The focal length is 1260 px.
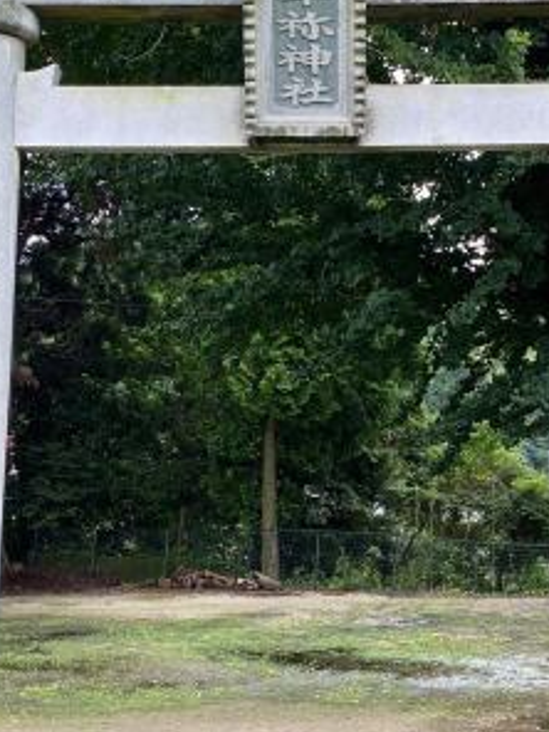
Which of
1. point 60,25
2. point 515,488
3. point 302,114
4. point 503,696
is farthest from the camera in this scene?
point 515,488

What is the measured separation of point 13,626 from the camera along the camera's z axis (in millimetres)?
18608

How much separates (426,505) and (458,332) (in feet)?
61.8

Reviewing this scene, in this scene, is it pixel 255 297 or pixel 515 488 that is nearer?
pixel 255 297

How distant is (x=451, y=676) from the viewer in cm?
1343

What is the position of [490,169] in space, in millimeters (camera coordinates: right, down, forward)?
(1483, -1339, 8677)

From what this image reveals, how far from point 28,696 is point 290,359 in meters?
13.4

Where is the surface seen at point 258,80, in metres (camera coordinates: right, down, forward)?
(-0.08, -1.44, 6.52)

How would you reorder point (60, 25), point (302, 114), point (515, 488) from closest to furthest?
point (302, 114), point (60, 25), point (515, 488)

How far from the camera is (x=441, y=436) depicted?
32.2ft

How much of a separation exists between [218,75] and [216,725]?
5.26 metres

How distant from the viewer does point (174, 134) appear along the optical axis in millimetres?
6647

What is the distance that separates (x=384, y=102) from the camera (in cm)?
661

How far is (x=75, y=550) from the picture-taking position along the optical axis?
28.4 meters

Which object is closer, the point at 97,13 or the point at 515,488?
the point at 97,13

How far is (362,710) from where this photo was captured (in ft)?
36.4

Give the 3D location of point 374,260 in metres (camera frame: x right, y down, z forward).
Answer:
(0.76, -0.79, 9.59)

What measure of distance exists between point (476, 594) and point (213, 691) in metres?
13.1

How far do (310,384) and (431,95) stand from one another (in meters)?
18.1

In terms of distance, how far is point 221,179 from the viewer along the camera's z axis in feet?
33.5

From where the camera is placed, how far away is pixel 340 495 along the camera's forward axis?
90.5 feet

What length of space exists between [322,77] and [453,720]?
6.08 metres
